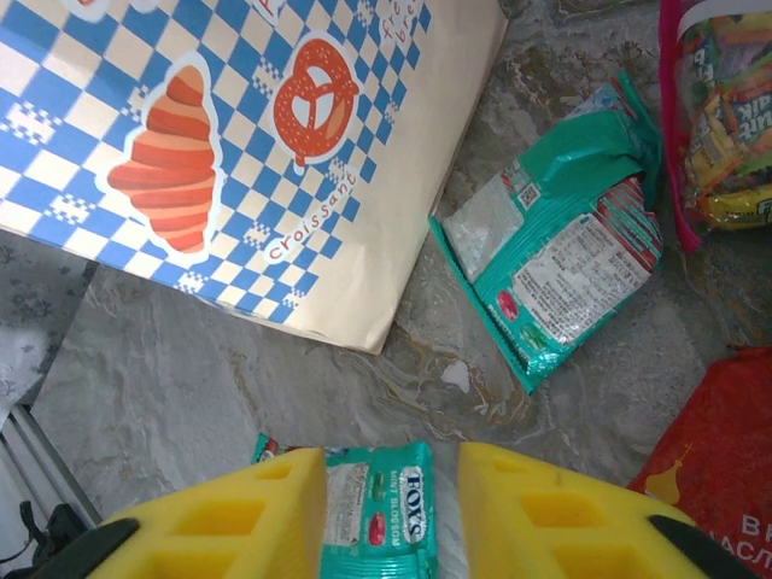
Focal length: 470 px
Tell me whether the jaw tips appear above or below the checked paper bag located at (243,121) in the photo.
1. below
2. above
1.
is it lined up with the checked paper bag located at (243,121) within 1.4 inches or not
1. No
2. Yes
1.
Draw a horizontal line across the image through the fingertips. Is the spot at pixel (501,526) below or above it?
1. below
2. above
1.
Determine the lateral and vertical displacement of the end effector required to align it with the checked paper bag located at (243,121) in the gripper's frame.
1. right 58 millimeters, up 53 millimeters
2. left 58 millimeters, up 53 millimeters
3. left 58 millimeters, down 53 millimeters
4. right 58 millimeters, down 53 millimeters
2.
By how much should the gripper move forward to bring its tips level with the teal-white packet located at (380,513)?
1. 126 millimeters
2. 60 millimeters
1.
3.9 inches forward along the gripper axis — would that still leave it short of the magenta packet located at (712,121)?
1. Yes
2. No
1.
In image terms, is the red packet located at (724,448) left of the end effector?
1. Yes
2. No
2.
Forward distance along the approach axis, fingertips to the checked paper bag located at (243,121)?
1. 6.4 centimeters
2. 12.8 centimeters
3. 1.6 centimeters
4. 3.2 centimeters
2.
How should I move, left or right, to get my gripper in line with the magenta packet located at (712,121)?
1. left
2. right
2.
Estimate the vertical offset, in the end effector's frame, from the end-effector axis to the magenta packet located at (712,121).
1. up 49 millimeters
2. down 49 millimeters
1.
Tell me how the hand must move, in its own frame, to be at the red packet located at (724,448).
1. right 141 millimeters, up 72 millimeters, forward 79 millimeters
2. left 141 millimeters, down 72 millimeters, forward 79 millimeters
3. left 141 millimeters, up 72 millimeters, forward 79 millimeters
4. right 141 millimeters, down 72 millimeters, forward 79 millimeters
4.
